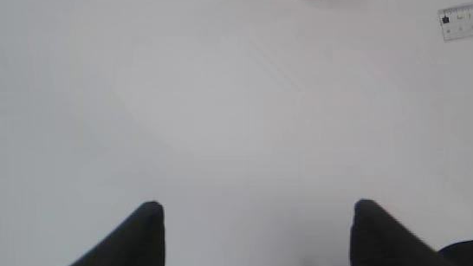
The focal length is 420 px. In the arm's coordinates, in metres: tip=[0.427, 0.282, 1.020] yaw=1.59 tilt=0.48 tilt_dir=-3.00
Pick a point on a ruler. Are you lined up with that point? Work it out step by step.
Ruler: at (471, 20)
Going straight down, the gripper lands at: (272, 187)
Error right in the image ≈ 0.176 m
Error up in the image ≈ 0.149 m
Image right, in the arm's axes = (cos(yaw), sin(yaw)) = (cos(1.59), sin(1.59)) = (-0.019, 1.000)
Image up, in the arm's axes = (-sin(yaw), cos(yaw)) = (-1.000, -0.019)
Move = error right · image right + error up · image up = 0.176 · (-0.019, 1.000) + 0.149 · (-1.000, -0.019) = (-0.152, 0.173) m
New position = tip + move = (0.427, 0.282) + (-0.152, 0.173) = (0.275, 0.455) m
Distance to move = √((-0.152)² + 0.173²) = 0.230 m
Lined up (within 0.02 m)? 0.230 ≥ 0.02, so no
